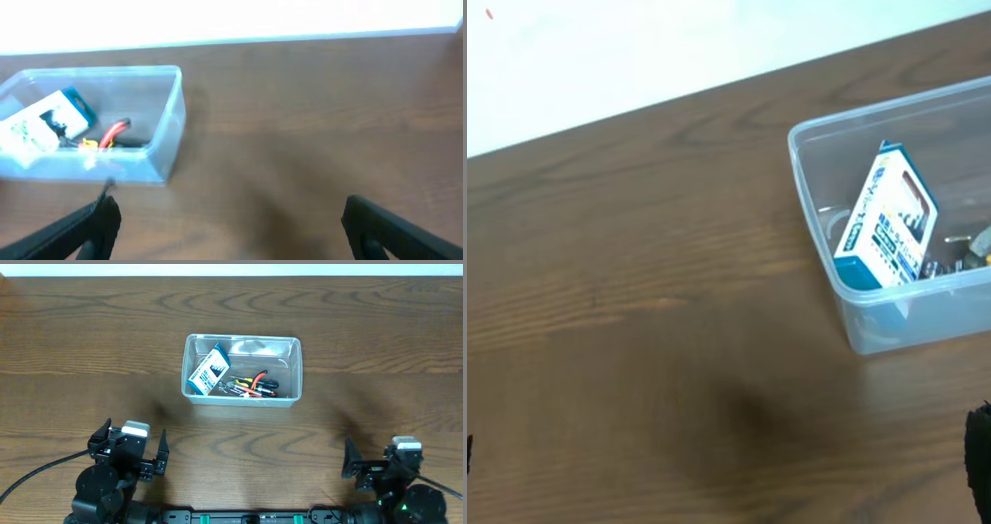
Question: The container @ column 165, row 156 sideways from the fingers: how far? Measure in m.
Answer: 0.10 metres to the left.

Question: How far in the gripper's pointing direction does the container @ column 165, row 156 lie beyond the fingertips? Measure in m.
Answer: 0.25 metres.

